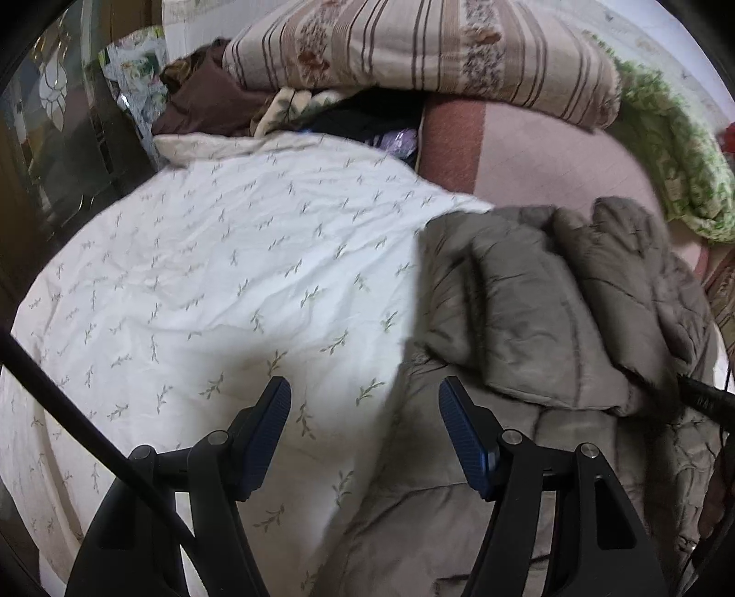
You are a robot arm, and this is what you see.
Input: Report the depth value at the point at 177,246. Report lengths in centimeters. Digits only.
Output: 29.8
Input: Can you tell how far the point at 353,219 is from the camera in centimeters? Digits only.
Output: 33.5
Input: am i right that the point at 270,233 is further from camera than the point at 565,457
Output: Yes.
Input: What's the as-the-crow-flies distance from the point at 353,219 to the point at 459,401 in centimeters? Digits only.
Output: 28.3
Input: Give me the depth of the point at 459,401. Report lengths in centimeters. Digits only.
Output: 9.4
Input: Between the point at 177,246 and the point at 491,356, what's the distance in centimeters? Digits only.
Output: 36.4
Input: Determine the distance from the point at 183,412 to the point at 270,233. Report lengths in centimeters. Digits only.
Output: 22.3
